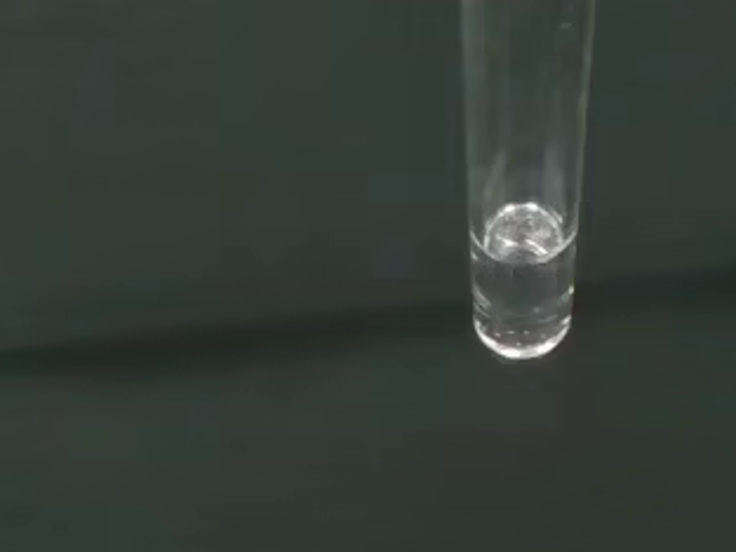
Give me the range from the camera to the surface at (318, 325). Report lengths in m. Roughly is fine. The camera is 0.50 m from the surface at (318, 325).
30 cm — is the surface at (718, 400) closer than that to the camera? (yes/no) no
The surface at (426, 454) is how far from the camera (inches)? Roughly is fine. The camera is 18 in from the surface at (426, 454).
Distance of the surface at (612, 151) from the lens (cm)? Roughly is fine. Estimated at 54 cm.
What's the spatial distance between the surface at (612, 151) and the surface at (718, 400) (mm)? They're about 119 mm apart.
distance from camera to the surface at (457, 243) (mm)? I'd say 516 mm.
